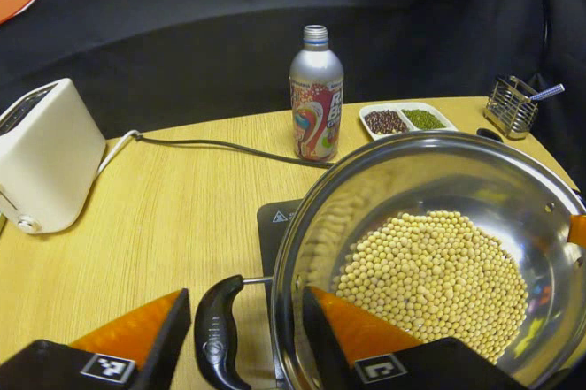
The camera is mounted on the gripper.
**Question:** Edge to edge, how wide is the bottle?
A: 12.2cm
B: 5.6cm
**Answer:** B

